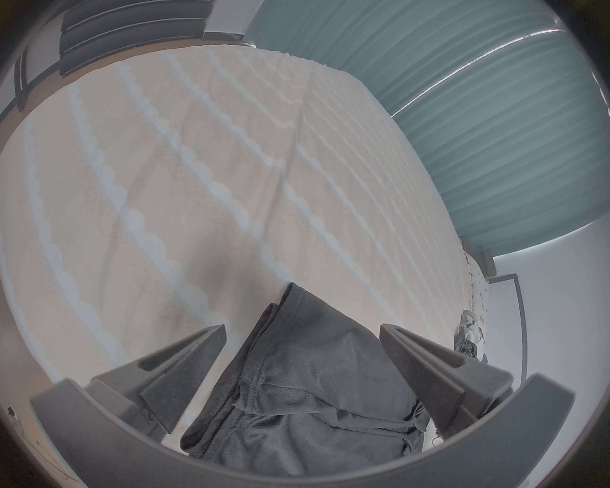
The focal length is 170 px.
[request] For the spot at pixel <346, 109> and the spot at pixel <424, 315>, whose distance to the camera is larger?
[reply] The spot at pixel <346, 109>.
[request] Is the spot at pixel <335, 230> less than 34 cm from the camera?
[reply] Yes.
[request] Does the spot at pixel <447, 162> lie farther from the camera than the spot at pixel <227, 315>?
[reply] Yes.
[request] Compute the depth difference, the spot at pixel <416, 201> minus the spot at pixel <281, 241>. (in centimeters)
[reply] 32.3 cm.
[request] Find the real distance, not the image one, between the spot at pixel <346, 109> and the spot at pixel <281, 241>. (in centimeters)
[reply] 48.0 cm.
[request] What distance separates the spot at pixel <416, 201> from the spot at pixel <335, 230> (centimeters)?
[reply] 44.5 cm.
